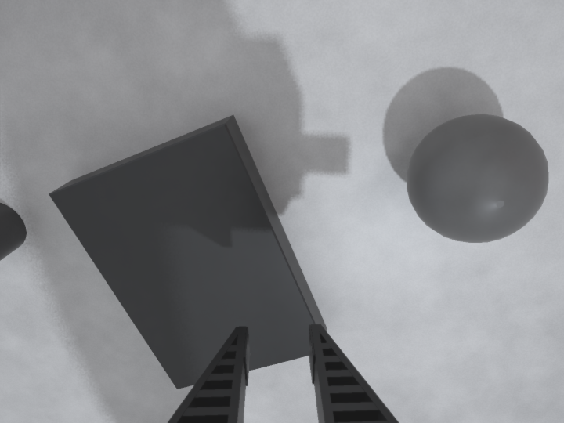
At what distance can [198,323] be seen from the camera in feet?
0.755

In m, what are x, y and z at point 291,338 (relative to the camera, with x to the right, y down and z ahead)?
(0.005, 0.073, 0.230)

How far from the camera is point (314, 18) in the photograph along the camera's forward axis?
7.19 inches

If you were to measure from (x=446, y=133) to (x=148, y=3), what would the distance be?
146 mm

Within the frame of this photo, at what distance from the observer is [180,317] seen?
0.229m

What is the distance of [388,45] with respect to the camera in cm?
18.5

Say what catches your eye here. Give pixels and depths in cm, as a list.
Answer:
- box (194, 251): 21.1 cm
- ball (477, 178): 15.3 cm

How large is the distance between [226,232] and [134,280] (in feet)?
0.204

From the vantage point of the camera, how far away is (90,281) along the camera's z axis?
251 mm

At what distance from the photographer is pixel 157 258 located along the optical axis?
8.44 inches

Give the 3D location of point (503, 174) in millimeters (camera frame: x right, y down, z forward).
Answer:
(83, -14, 151)

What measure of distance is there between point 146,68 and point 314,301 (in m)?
0.158

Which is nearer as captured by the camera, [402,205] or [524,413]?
[402,205]

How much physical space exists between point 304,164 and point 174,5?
9.7cm

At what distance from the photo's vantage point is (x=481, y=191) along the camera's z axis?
0.502ft

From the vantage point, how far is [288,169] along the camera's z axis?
21.3cm

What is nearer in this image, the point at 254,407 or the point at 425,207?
the point at 425,207

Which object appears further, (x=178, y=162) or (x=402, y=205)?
(x=402, y=205)
